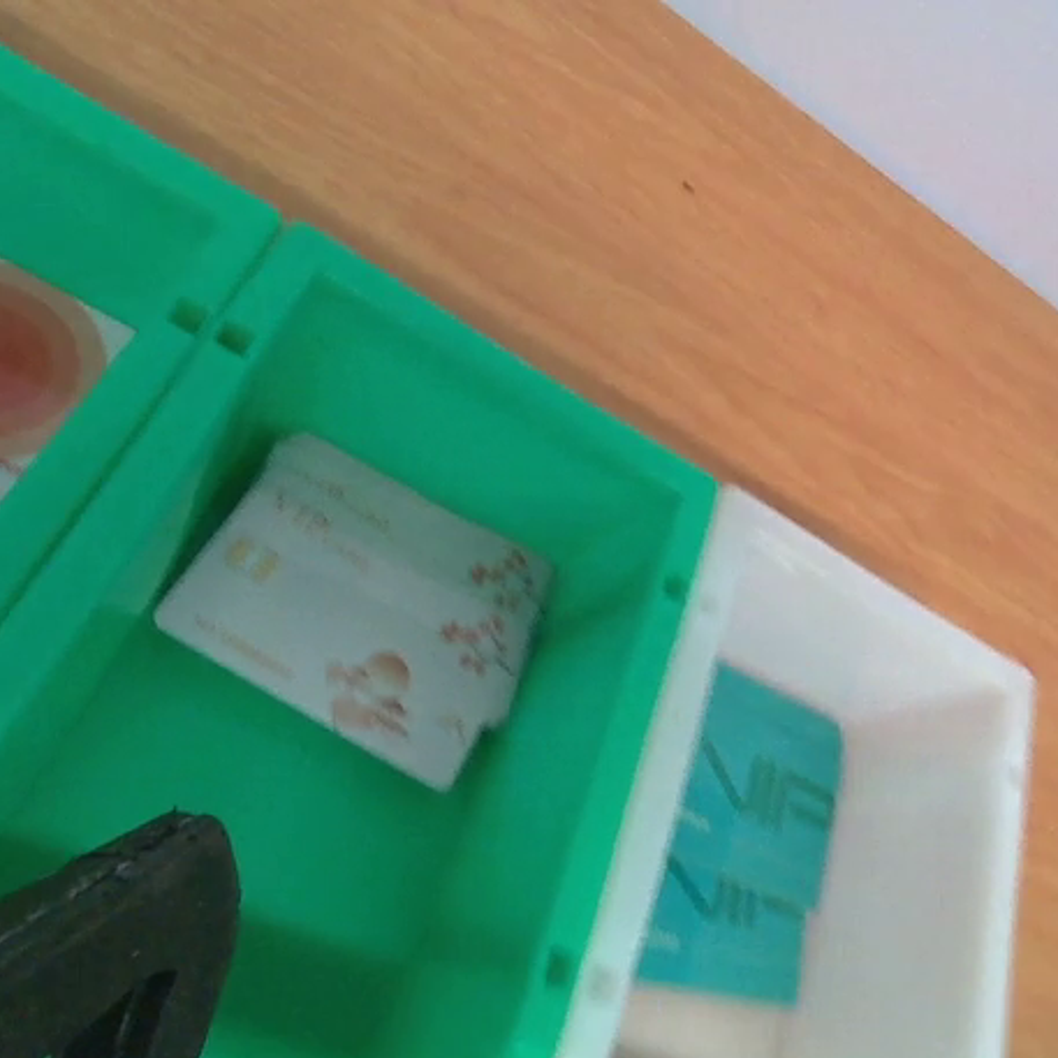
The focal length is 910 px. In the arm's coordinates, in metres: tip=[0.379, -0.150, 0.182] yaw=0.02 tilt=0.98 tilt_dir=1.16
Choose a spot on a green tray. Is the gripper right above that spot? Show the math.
Green tray: at (417, 920)
Going straight down, the gripper lands at: (306, 897)
Gap right in the picture ~ 0.029 m
Gap up in the picture ~ -0.005 m
Picture right, in the arm's axes = (cos(yaw), sin(yaw)) = (cos(0.02), sin(0.02)) = (1.000, 0.020)
Picture up, in the arm's axes = (-sin(yaw), cos(yaw)) = (-0.020, 1.000)
Move = gap right * picture right + gap up * picture up = 0.029 * (1.000, 0.020) + (-0.005) * (-0.020, 1.000) = (0.029, -0.004) m
New position = tip + move = (0.379, -0.150) + (0.029, -0.004) = (0.408, -0.154) m
Distance to move = sqrt(0.029**2 + (-0.004)**2) = 0.029 m
Lined up (within 0.02 m)? 0.029 >= 0.02, so no
